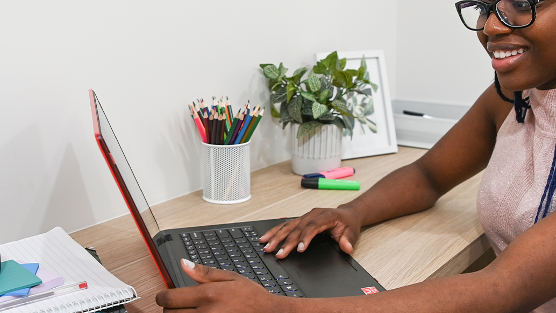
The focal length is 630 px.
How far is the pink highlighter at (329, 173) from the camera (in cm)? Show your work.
Edge pixels: (304, 178), (353, 168)
Physical span ≈ 10.6 cm
Apparent span = √((353 − 304)² + (178 − 168)²) = 50 px
Depth = focal length × physical span / apparent span = 630 × 10.6 / 50 = 133.6 cm
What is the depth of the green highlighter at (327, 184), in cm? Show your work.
Edge pixels: (301, 183), (360, 184)
Physical span ≈ 11.8 cm
Apparent span = √((360 − 301)² + (184 − 183)²) = 59 px
Depth = focal length × physical span / apparent span = 630 × 11.8 / 59 = 126.0 cm
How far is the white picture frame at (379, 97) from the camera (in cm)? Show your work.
Edge pixels: (363, 50), (369, 156)
Physical span ≈ 25.7 cm
Apparent span = √((369 − 363)² + (156 − 50)²) = 106 px
Depth = focal length × physical span / apparent span = 630 × 25.7 / 106 = 152.7 cm
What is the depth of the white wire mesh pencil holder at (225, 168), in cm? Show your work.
Edge pixels: (225, 145), (225, 203)
Physical span ≈ 10.9 cm
Apparent span = 203 − 145 = 58 px
Depth = focal length × physical span / apparent span = 630 × 10.9 / 58 = 118.4 cm
